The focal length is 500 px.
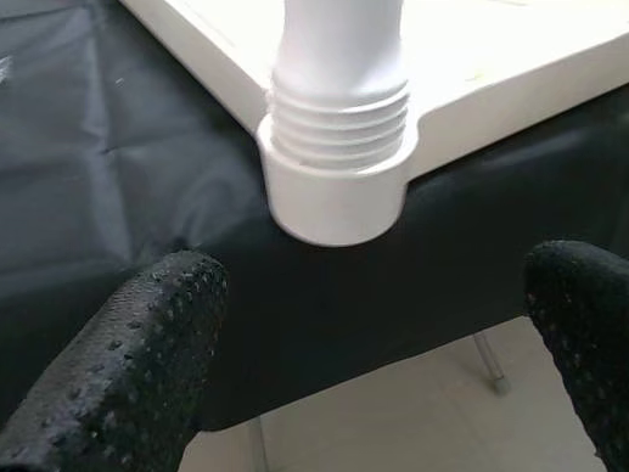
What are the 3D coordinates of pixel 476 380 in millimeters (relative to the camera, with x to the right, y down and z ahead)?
(295, 263, 884)

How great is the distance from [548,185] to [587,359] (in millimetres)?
146

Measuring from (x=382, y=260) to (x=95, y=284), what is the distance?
3.97 inches

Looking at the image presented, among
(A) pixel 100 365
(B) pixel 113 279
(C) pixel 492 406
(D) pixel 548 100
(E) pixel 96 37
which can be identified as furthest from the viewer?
(C) pixel 492 406

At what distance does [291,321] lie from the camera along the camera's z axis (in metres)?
0.191

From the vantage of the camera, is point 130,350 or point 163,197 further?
point 163,197

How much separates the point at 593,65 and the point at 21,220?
0.242m

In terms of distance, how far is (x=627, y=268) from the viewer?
76 millimetres

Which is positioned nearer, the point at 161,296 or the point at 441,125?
the point at 161,296

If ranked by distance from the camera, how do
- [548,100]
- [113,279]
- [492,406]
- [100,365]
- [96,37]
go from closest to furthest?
[100,365], [113,279], [548,100], [96,37], [492,406]

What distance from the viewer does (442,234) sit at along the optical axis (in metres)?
0.195

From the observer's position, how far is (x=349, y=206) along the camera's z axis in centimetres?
16.9

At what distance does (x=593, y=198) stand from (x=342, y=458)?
2.351ft

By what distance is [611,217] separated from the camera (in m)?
0.226

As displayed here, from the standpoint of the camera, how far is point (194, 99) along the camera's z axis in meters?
0.236

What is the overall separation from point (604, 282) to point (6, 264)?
6.76 inches

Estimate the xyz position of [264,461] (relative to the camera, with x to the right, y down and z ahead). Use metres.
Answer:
(-0.081, 0.368, 0.815)

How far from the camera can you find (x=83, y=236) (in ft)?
0.568

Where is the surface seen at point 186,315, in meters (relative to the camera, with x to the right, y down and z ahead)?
(-0.020, 0.013, 0.079)

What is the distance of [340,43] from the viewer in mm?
137

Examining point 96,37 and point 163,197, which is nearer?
point 163,197

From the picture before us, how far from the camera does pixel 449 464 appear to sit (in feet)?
2.625

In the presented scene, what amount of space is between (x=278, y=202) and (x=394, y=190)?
4.2cm
